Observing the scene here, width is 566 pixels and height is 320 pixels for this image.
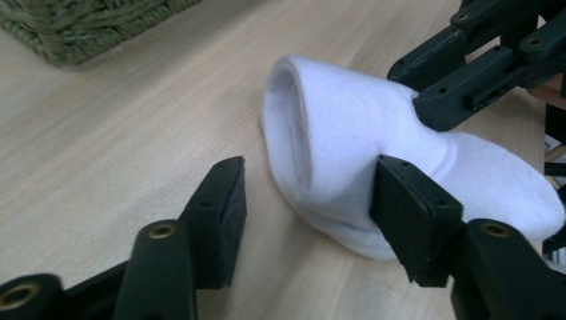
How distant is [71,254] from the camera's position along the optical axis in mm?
90

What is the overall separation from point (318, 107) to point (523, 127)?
19.4 centimetres

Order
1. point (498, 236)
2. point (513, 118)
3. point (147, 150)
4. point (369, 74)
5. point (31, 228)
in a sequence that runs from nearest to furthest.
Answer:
point (498, 236), point (31, 228), point (147, 150), point (369, 74), point (513, 118)

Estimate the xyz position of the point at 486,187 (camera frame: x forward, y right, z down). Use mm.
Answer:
(97, 68, 9)

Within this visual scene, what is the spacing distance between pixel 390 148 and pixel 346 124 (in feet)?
0.06

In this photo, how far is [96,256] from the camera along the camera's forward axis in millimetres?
91

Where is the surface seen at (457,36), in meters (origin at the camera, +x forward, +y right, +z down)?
(0.134, 0.081, -0.058)

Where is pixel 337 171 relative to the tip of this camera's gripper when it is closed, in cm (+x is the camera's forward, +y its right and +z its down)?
(-2.3, 0.7, -0.4)

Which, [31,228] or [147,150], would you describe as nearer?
[31,228]

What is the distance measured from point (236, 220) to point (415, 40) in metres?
0.20

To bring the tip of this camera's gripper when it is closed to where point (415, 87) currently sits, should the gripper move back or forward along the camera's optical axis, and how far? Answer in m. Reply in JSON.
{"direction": "forward", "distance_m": 0.027}

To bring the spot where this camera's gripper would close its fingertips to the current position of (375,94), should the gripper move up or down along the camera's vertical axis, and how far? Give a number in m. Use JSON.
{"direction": "up", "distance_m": 0.033}

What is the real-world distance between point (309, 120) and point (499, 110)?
186 mm

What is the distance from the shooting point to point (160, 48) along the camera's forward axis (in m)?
0.14

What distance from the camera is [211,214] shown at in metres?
0.07

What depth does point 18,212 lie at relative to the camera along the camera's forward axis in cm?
9.1

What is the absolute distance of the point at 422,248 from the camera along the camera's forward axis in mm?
68

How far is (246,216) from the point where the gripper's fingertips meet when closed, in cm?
2.8

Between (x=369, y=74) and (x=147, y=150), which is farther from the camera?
(x=369, y=74)

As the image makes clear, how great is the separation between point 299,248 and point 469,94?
93 mm

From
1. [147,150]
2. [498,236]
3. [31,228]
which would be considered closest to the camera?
[498,236]

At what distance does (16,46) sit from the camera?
117 mm

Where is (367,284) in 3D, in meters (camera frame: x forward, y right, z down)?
(0.113, 0.033, 0.049)

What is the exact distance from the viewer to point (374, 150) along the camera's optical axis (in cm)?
9.2

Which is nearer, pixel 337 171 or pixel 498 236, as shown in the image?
pixel 498 236

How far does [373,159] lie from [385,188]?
0.43 inches

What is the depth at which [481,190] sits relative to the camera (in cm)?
9.5
